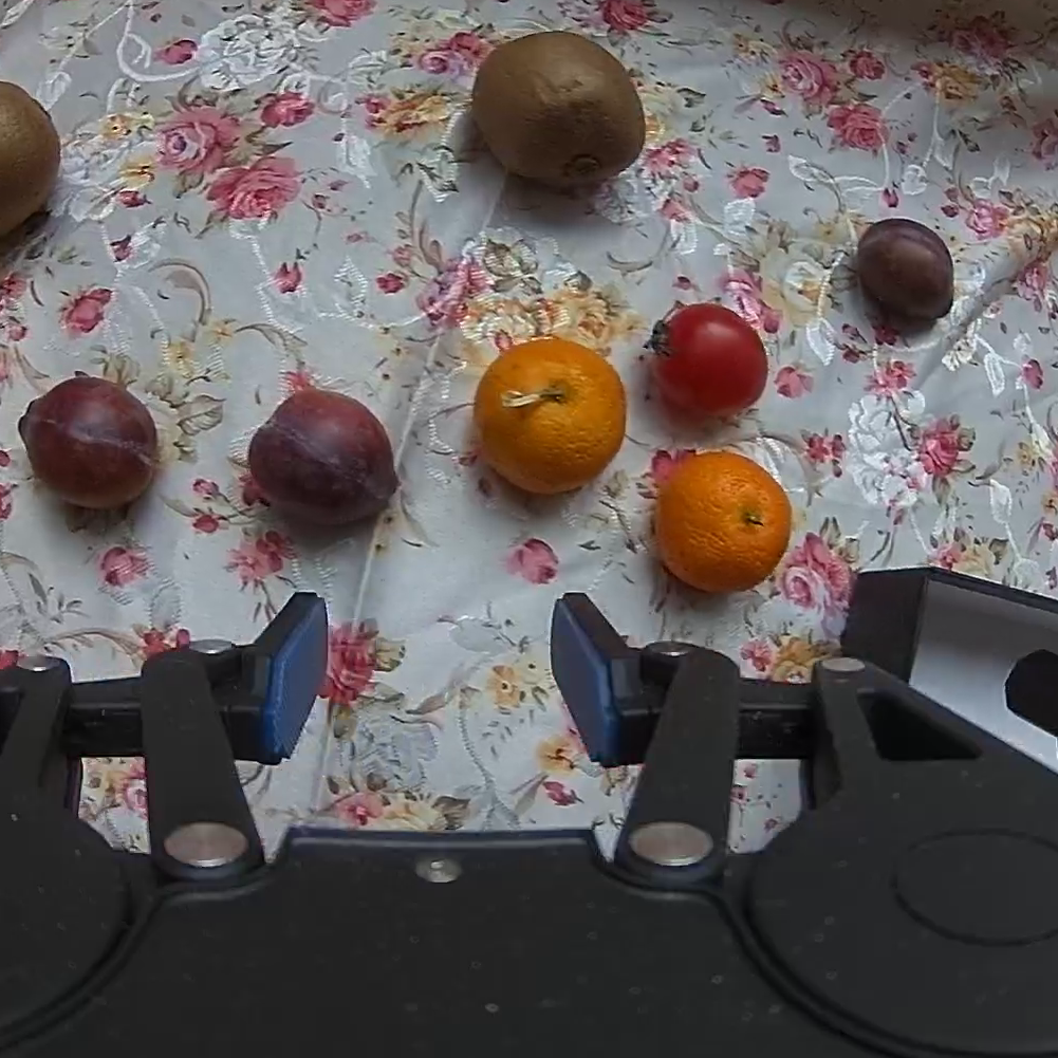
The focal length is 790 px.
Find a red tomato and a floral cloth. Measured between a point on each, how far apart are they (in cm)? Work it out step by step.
Red tomato: pixel (710, 358), depth ~ 22.2 cm
Floral cloth: pixel (245, 4), depth ~ 26.2 cm
Gap across the image ~ 20.7 cm
Depth gap = 26.2 - 22.2 = 4.0 cm
Total distance = sqrt(gap across the image**2 + depth gap**2) = sqrt(20.7**2 + 4.0**2) = 21.1 cm
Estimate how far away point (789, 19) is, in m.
0.283
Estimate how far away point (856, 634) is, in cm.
22.1
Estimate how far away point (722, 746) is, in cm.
7.5
